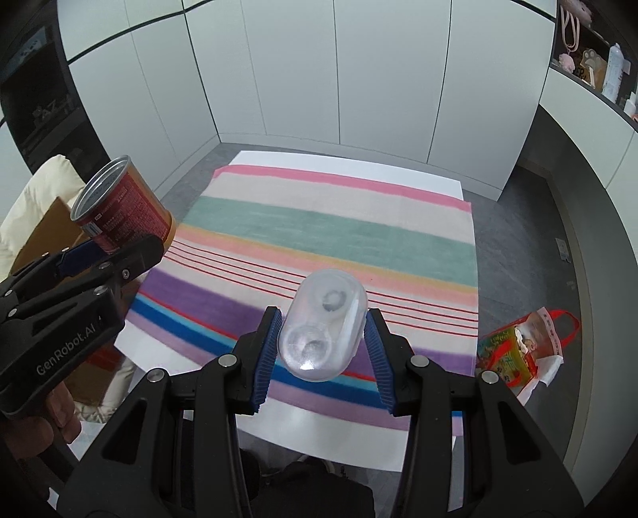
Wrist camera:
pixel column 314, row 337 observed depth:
10.9 cm
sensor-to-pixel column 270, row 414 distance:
25.1 cm
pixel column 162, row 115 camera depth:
101.5 cm
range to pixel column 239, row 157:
56.9 cm
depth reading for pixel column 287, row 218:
43.2 cm
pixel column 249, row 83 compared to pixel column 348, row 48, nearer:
Pixel column 348, row 48
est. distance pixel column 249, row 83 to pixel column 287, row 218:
114.2 cm
